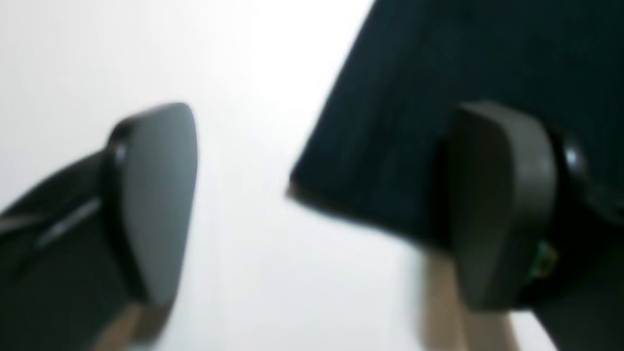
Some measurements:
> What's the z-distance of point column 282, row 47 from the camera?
About 14.2 cm
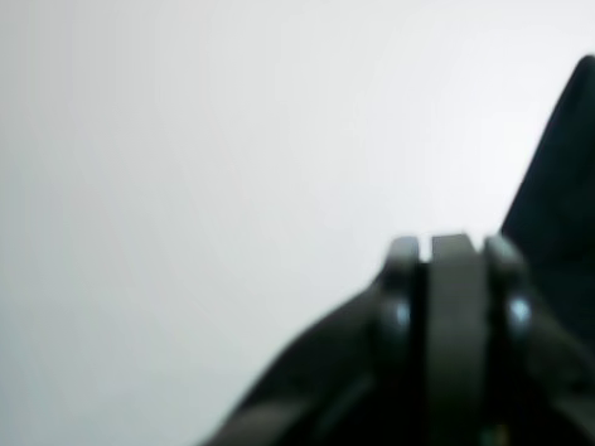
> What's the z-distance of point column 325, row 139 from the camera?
About 20.6 cm
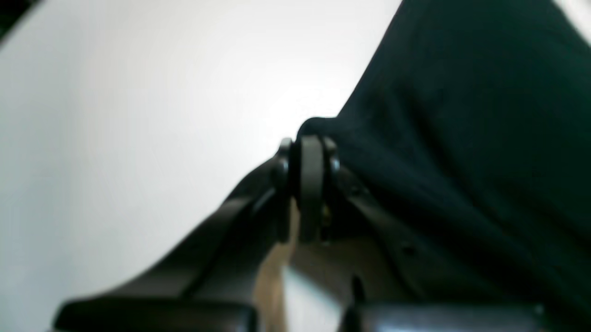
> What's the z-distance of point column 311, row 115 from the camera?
About 18.8 cm
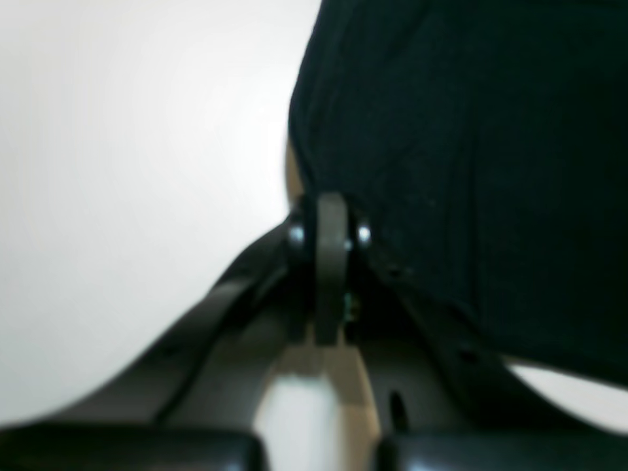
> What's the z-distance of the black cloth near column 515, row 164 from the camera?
About 15.3 cm
